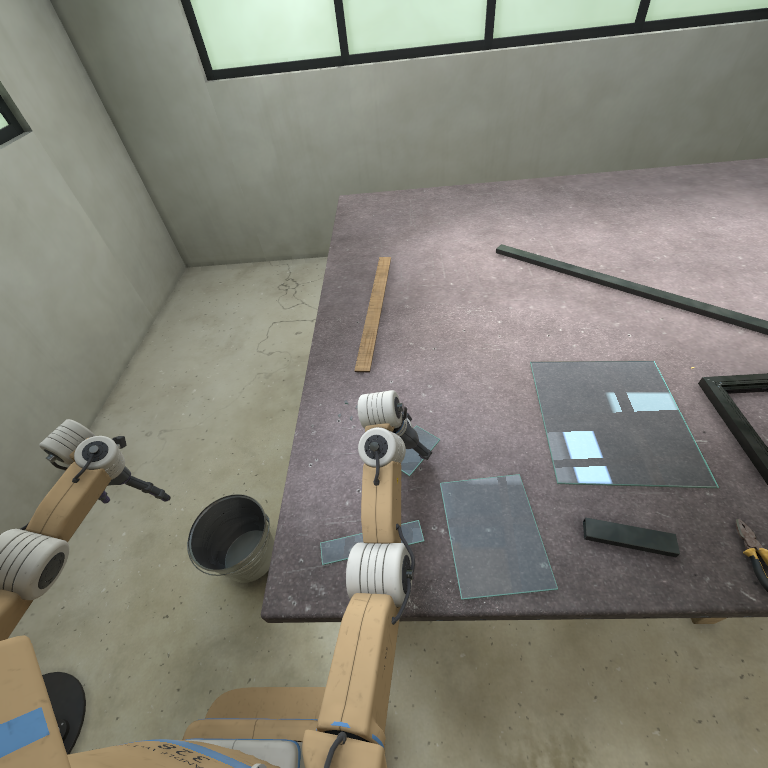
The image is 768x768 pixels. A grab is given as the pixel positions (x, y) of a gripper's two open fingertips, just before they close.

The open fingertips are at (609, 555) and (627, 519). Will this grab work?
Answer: Yes

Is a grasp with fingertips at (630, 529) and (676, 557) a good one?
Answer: No

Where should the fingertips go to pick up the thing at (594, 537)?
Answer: [[626, 523], [630, 553]]

